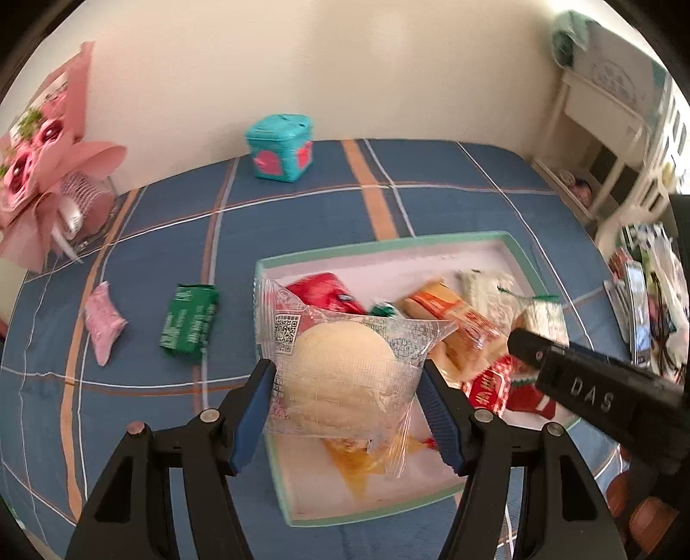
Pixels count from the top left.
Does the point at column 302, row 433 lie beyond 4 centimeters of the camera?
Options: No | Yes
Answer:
Yes
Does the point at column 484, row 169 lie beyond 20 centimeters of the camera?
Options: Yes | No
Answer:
Yes
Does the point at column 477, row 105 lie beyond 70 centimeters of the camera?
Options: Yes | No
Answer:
No
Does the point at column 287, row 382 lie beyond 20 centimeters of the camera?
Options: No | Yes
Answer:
No
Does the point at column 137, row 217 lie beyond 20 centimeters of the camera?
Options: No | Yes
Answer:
Yes
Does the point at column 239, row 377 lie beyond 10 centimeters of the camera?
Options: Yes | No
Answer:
Yes
